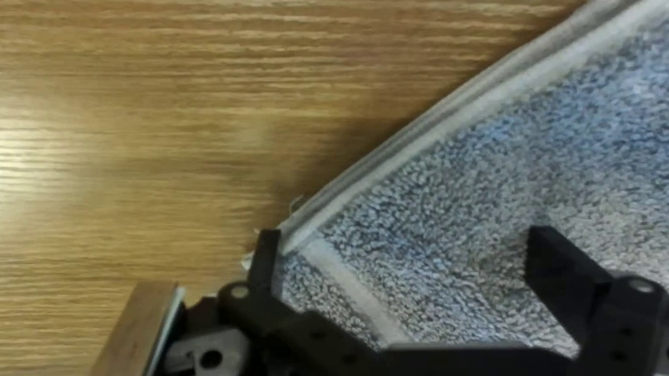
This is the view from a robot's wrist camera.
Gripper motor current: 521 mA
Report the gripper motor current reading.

The gripper motor current is 521 mA.

Distance of the spot at pixel (464,97) relative to the towel @ (491,187)?

1.3 inches

What's the range from the camera to the towel @ (491,187)?

6.3 inches

Depth reading at the spot at pixel (475,233)?

6.5 inches

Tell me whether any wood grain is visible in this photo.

Yes, it is.

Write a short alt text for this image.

A gripper with black fingers is positioned over a folded blue-grey towel on a wooden surface.

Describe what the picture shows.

A close-up view from a gripper shows its dark fingers at the bottom edge, near the corner of a fuzzy blue-grey towel lying on a brown wood-grain surface.

